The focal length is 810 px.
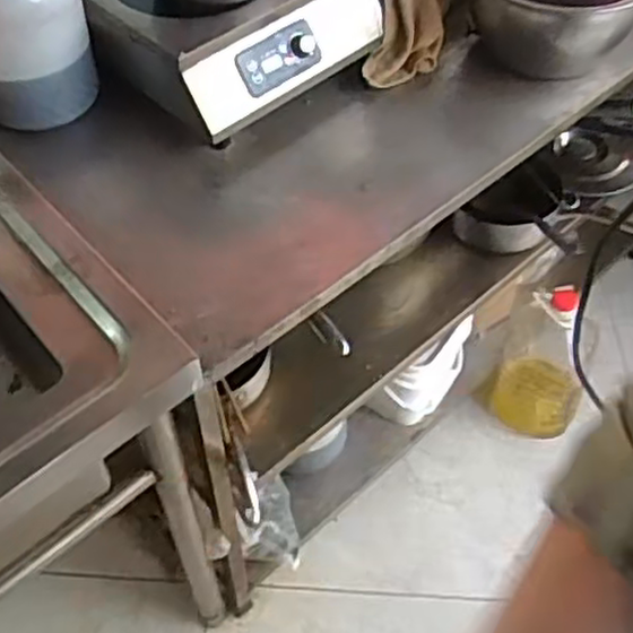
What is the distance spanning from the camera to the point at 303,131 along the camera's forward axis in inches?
44.80

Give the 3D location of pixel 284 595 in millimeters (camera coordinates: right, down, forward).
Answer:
(-58, 461, 1452)

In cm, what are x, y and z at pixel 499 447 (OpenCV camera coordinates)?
(34.0, 23.7, 159.6)

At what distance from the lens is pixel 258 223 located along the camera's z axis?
40.71 inches

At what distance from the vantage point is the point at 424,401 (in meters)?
1.503

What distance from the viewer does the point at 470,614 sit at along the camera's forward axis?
4.785 ft

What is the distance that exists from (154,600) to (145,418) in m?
0.769

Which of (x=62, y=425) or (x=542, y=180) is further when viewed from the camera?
(x=542, y=180)

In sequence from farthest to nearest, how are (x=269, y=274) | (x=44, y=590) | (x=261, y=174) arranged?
(x=44, y=590) > (x=261, y=174) > (x=269, y=274)

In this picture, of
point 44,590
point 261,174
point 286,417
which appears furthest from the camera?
point 44,590

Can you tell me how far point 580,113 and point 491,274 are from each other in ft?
1.041

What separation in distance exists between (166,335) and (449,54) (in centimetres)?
67.8

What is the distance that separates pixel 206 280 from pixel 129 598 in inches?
29.72

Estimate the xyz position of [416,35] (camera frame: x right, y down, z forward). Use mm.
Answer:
(147, -411, 1152)

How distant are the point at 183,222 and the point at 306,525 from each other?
25.51 inches

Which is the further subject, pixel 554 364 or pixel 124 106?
pixel 554 364

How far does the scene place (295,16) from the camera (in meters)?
1.066

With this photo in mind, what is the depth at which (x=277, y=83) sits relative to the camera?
1087mm

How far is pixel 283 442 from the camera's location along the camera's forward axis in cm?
119.8

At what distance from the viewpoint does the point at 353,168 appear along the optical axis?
1.108 meters

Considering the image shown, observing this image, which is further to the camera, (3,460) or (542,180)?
(542,180)

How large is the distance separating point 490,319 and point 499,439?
8.92 inches

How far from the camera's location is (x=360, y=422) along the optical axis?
5.072 feet
